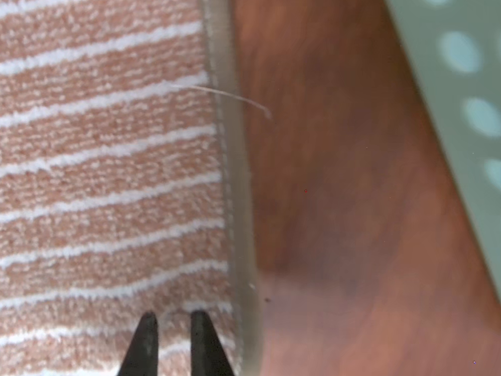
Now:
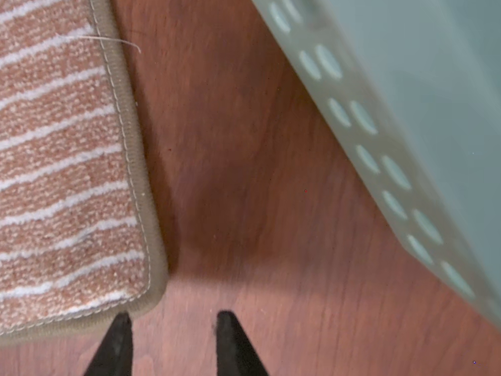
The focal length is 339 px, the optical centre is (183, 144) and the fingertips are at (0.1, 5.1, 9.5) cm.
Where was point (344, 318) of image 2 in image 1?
out of view
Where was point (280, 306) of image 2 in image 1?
out of view
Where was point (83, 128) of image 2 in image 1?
[181, 197]
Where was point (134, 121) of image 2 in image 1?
[246, 193]
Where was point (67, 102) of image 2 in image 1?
[165, 164]
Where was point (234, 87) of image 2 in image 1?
[365, 164]
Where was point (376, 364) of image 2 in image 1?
out of view
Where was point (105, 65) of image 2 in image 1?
[217, 123]
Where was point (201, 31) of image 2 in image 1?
[336, 94]
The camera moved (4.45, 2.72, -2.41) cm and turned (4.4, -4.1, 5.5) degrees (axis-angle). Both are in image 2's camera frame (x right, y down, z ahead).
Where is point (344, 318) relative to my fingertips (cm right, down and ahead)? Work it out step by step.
Match in image 1: out of view, so can't triangulate
Depth ≈ 12.7 cm
Right of the camera ≈ 6.1 cm
Down from the camera ≈ 6.1 cm
From the fingertips = (right, down, depth) - fingertips = (6.1, 6.1, 12.7) - (0.1, 5.1, 9.5) = (6.0, 1.0, 3.2) cm
Between the fingers? no
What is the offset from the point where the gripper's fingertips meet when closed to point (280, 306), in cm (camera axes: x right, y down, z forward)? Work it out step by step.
Match in image 1: out of view, so can't triangulate
Depth ≈ 12.8 cm
Right of the camera ≈ 3.7 cm
Down from the camera ≈ 5.7 cm
From the fingertips = (right, down, depth) - fingertips = (3.7, 5.7, 12.8) - (0.1, 5.1, 9.5) = (3.6, 0.6, 3.3) cm
Between the fingers? no
